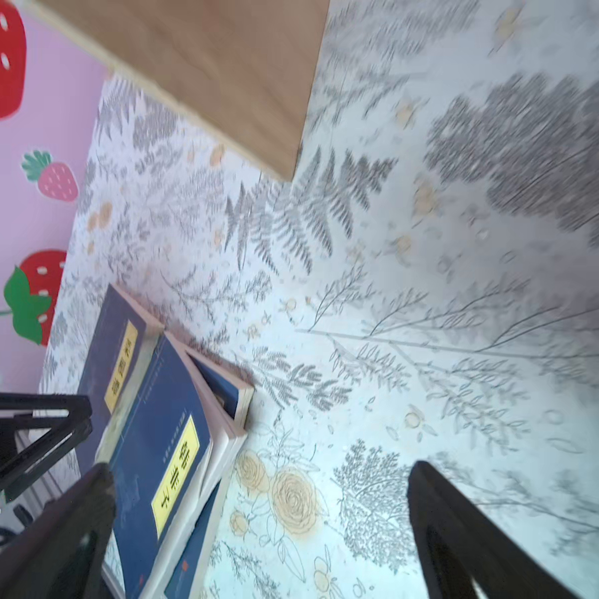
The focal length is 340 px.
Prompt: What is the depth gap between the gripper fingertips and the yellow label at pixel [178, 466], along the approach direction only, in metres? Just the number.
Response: 0.119

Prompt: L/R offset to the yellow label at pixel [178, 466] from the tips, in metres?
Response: left: 0.068

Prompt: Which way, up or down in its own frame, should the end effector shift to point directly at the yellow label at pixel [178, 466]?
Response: down

